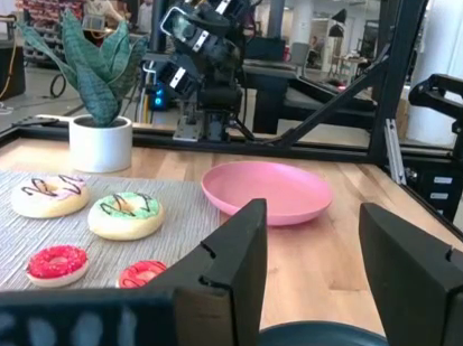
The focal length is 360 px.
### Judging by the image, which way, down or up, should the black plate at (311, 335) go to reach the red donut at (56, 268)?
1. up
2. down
1

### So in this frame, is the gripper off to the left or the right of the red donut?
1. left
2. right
2

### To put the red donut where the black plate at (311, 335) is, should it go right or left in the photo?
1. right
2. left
1

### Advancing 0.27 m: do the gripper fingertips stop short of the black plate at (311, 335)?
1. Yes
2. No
2

